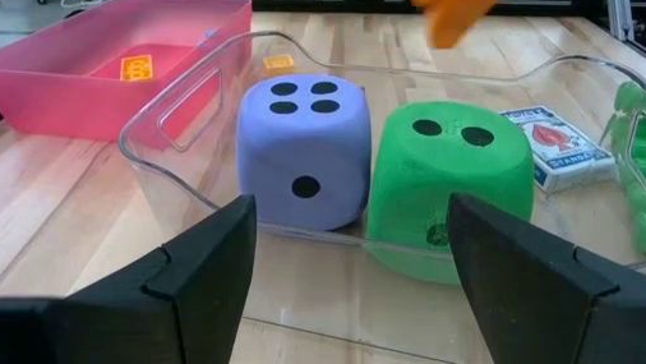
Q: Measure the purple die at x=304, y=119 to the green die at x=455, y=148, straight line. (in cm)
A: Just about 8.4 centimeters.
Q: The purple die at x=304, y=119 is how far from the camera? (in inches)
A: Around 9.3 inches.
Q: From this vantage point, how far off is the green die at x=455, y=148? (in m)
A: 0.212 meters from the camera.
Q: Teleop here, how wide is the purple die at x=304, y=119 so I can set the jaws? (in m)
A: It measures about 0.077 meters.
